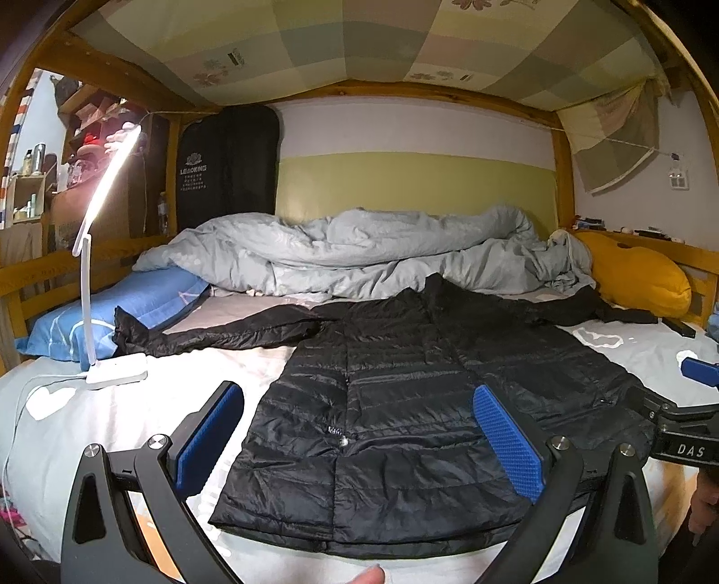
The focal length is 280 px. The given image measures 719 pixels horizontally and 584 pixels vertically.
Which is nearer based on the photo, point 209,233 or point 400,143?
point 209,233

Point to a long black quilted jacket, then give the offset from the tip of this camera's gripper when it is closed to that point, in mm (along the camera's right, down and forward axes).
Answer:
[405,404], offset (52, 80, 166)

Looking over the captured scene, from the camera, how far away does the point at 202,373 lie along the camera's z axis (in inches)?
15.22

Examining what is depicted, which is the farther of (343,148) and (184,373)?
(343,148)

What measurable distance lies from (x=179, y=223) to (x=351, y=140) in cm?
88.8

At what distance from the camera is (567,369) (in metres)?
0.33

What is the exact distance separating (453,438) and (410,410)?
62mm

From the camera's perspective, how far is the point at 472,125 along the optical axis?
1057 mm

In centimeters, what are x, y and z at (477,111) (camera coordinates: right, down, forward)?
(58.4, -95.2, 103.4)

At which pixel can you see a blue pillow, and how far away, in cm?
[153,298], 57.9 cm

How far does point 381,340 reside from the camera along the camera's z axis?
0.51 metres

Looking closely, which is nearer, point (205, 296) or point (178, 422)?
point (178, 422)

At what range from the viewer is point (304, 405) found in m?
0.30

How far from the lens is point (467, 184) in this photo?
3.717 ft

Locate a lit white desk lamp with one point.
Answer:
(117, 369)

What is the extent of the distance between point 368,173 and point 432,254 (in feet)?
1.72

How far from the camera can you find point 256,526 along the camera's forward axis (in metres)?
0.14

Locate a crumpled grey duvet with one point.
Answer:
[360,256]

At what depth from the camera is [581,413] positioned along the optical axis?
0.764 ft

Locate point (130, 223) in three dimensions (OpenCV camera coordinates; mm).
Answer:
(-975, -341, 841)

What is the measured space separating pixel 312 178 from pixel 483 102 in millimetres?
935
